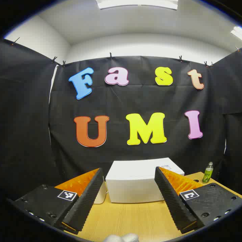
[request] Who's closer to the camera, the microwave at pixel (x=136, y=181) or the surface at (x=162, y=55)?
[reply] the microwave at pixel (x=136, y=181)
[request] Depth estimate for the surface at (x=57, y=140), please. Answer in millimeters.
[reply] 811 millimeters
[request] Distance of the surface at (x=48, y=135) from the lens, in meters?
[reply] 0.79 meters
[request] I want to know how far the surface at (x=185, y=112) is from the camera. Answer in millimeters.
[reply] 836 millimeters
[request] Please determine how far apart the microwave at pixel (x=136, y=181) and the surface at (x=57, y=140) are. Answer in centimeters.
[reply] 74 centimeters
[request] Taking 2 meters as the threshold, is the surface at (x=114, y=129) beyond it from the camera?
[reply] no
